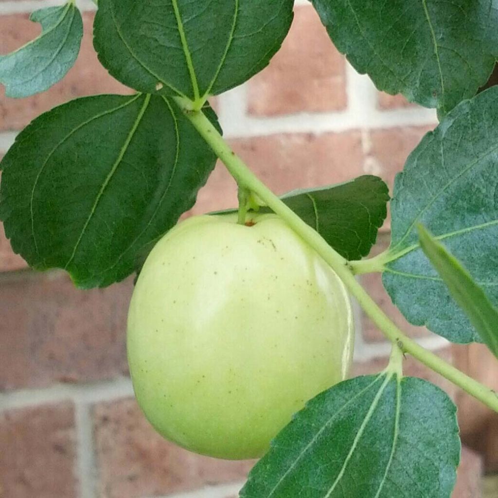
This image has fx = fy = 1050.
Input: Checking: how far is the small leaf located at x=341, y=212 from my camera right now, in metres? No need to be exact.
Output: 0.19 metres
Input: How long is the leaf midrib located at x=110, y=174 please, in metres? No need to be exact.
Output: 0.03 metres
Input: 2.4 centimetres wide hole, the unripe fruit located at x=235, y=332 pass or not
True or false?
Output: False
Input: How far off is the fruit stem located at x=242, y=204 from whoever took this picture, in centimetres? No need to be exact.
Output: 17 centimetres
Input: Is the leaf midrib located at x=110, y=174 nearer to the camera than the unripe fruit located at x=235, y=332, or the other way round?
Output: The unripe fruit
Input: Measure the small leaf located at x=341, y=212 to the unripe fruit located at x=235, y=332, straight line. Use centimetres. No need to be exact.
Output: 4 centimetres
